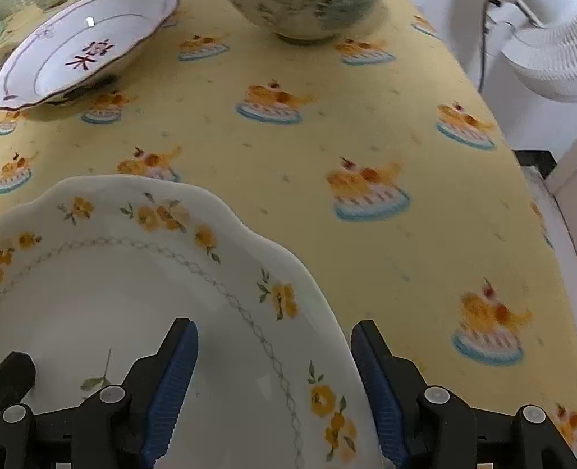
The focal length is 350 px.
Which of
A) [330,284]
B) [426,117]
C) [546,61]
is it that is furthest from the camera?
[546,61]

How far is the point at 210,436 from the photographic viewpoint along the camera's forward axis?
0.11m

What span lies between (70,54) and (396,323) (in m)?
0.33

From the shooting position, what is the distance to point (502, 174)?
0.17m

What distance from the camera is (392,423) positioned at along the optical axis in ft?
0.24

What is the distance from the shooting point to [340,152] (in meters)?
0.17

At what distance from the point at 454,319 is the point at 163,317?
4.83 inches

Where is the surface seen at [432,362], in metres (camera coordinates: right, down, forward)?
(0.060, 0.053, 0.128)

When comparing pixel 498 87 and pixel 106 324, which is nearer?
pixel 106 324

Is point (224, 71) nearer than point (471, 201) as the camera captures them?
No

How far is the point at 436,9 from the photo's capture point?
509 millimetres

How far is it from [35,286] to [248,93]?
0.530ft

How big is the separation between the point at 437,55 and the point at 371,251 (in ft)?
0.56

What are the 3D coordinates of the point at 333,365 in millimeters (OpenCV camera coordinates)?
(13, 38, 96)

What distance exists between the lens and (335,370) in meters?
0.10

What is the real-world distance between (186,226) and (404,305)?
95 millimetres

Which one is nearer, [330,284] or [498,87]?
[330,284]

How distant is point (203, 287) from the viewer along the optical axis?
5.00 inches

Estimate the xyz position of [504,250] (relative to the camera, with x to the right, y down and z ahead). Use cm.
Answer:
(10.7, 0.8, 14.8)

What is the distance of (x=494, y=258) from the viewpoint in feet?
0.48

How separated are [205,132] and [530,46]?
494mm

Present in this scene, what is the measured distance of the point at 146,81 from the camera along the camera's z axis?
0.697 feet

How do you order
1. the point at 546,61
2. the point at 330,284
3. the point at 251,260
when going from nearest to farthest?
the point at 251,260 < the point at 330,284 < the point at 546,61
